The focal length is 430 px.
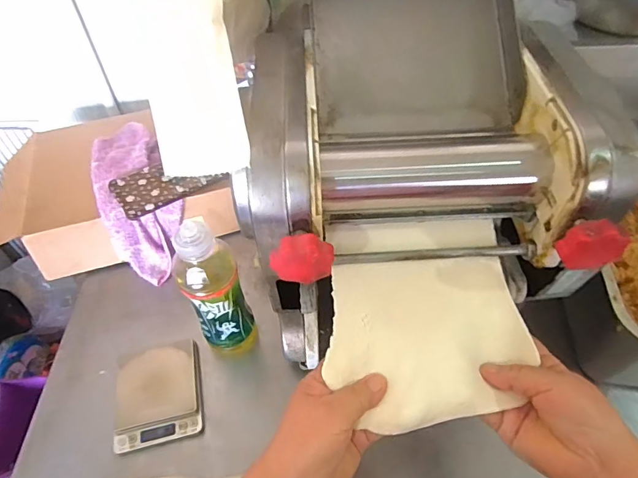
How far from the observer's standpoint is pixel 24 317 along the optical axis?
0.874 m

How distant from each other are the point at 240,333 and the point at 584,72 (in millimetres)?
464

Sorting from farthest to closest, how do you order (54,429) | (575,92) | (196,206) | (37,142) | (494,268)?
(37,142), (196,206), (54,429), (494,268), (575,92)

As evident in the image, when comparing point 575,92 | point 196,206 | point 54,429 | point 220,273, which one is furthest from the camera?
point 196,206

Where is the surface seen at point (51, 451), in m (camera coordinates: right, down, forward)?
(-0.324, 0.258, 0.525)

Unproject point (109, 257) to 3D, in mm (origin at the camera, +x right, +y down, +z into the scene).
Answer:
(-333, 30, 690)

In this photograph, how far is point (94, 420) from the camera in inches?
21.54

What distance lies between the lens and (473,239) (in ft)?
1.305

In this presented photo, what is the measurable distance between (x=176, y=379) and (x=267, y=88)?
1.280 ft

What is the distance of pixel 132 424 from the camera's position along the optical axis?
0.521 m

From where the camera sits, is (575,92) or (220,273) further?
(220,273)

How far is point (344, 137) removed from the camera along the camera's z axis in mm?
397

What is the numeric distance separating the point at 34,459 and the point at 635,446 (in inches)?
24.04

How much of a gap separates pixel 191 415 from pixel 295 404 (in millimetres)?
264

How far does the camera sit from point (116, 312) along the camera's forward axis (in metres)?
0.660

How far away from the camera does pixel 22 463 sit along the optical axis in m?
0.518

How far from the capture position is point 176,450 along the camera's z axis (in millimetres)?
519

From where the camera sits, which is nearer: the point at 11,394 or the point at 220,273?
the point at 220,273

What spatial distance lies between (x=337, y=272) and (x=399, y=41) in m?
0.233

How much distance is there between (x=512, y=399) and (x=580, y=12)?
46.9 centimetres

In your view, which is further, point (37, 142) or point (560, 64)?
point (37, 142)

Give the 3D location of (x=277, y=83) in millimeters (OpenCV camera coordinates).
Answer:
(-34, -127, 354)

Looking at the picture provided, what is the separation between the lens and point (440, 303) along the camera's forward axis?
1.232ft
